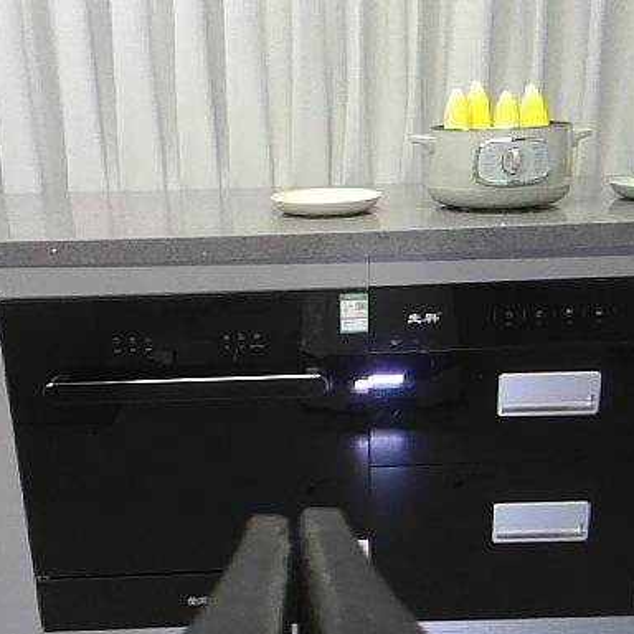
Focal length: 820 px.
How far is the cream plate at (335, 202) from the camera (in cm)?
140.7
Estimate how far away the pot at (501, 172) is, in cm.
129.9
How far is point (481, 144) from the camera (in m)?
1.320
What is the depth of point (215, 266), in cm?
127.0
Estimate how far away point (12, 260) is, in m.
1.259
